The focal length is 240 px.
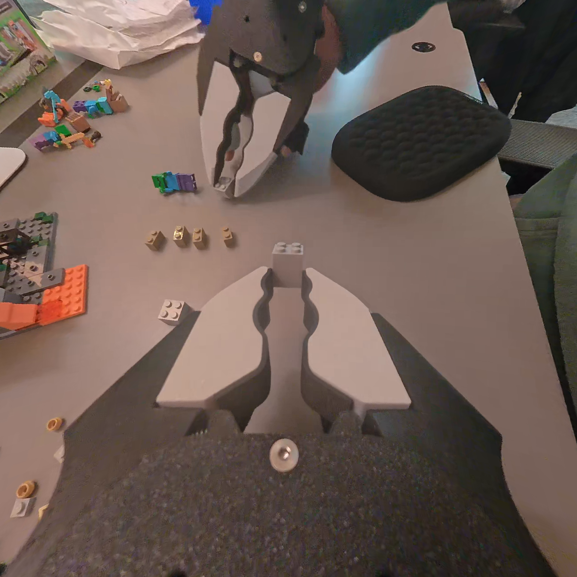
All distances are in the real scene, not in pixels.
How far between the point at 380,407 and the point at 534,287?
0.21 m

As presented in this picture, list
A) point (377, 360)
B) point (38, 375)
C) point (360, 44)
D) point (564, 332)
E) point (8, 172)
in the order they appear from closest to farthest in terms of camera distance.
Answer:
point (377, 360), point (564, 332), point (38, 375), point (360, 44), point (8, 172)

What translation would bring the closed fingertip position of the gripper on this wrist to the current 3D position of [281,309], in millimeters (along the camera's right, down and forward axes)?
(-4, 26, 46)

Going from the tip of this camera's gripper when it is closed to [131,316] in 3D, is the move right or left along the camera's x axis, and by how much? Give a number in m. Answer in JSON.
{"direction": "left", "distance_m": 0.124}

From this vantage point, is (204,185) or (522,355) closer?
(522,355)

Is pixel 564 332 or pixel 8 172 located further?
pixel 8 172

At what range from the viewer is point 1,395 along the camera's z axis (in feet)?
0.56

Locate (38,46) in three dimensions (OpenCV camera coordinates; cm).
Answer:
(-40.6, -39.3, 39.3)

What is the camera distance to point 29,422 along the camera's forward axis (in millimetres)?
161

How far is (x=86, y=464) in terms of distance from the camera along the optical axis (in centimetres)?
5.0

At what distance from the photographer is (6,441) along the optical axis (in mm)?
156

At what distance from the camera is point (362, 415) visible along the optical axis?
6.2cm

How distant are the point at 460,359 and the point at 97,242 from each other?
1.047 feet

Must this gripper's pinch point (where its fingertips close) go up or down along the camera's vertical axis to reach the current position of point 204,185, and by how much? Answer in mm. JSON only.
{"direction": "up", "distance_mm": 101}

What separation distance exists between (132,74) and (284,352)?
49.9 cm

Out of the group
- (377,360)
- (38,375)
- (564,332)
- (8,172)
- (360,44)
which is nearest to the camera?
(377,360)

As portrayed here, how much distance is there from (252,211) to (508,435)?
0.25m

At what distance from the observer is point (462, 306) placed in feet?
0.60

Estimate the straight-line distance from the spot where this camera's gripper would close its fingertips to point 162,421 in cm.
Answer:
9.9

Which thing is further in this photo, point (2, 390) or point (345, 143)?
point (345, 143)

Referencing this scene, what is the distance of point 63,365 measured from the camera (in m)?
0.18

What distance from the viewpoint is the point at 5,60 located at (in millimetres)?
354

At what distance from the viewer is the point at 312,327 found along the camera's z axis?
100mm

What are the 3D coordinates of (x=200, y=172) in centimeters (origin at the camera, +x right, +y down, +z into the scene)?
(-9.8, -12.9, 26.9)

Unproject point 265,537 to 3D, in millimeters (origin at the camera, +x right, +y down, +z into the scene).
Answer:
(-4, 40, 39)

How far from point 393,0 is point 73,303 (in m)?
0.36
